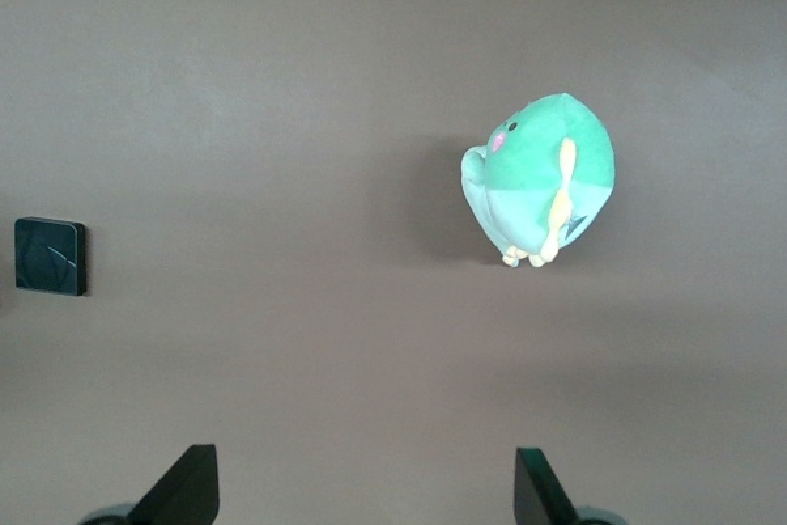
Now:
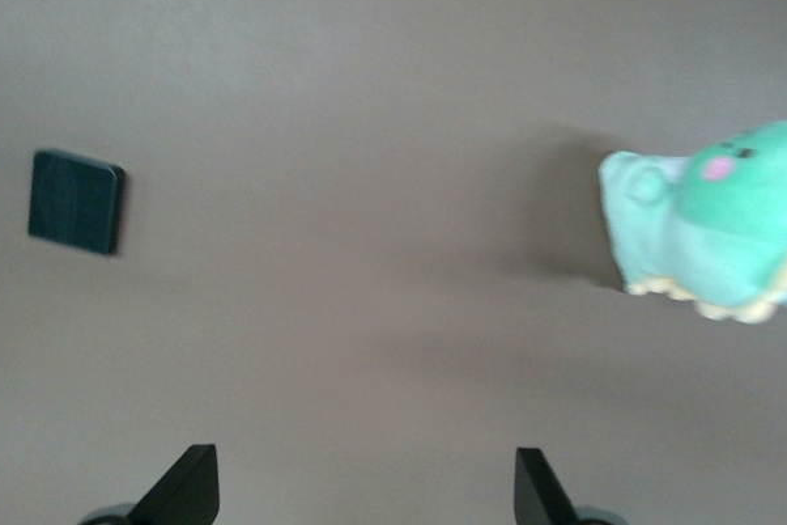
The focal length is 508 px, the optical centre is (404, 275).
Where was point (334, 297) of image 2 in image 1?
[262, 306]
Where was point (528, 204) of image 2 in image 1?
[407, 204]
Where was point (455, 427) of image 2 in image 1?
[386, 408]
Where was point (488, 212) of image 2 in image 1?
[375, 215]
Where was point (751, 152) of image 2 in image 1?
[516, 124]
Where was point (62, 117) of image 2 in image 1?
[33, 192]
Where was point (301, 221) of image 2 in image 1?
[225, 246]
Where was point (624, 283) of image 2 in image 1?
[502, 257]
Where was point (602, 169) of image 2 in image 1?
[461, 165]
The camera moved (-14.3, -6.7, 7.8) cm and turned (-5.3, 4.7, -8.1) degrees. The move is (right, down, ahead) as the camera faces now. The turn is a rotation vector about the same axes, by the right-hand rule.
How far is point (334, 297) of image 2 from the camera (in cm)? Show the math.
Match in image 1: (262, 306)
Lens distortion: small
Corrected for the turn = (262, 306) rotated by (5.3, -4.7, 8.1) degrees = (216, 235)
Parallax in x = 216 - 334 = -118 px
Pixels from centre = 216 - 404 = -188 px
Depth = (focal length × move right - pixels from centre × move ahead) / parallax = (508 × (-14.3) - (-188) × 7.8) / (-118) = (-7264.4 - (-1466.4)) / (-118) = -5798 / (-118) = 49.1 cm
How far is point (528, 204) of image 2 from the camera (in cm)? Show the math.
Match in image 1: (407, 204)
Lens distortion: small
Corrected for the turn = (407, 204) rotated by (5.3, -4.7, 8.1) degrees = (379, 153)
Parallax in x = 379 - 528 = -149 px
Pixels from centre = 379 - 404 = -25 px
Depth = (focal length × move right - pixels from centre × move ahead) / parallax = (508 × (-14.3) - (-25) × 7.8) / (-149) = (-7264.4 - (-195)) / (-149) = -7069.4 / (-149) = 47.4 cm
